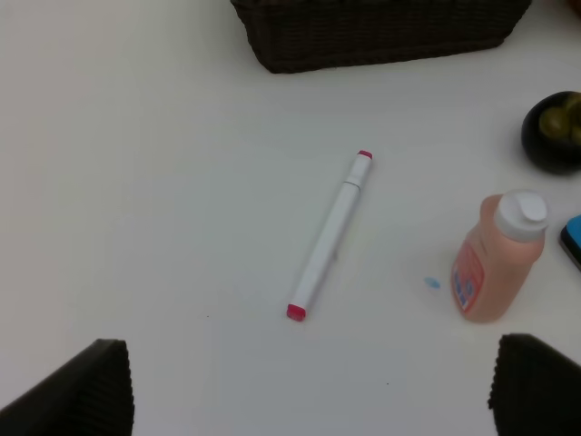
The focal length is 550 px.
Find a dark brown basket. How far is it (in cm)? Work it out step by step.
Location: (295, 35)
Edges: (248, 36), (506, 36)
Apparent span = 506 − 248 = 258 px
True span ≈ 23.1 cm
Depth = focal length × true span / apparent span = 550 × 23.1 / 258 = 49.2 cm
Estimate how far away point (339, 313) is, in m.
0.37
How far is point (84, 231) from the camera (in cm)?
40.7
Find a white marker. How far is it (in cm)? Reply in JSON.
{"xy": [338, 220], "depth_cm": 40.2}
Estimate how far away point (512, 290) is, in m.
0.34
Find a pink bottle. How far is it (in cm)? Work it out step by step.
Location: (501, 249)
Edges: (466, 239), (529, 269)
Apparent span = √((529 − 466)² + (269 − 239)²) = 70 px
True span ≈ 4.1 cm
Depth = focal length × true span / apparent span = 550 × 4.1 / 70 = 32.2 cm
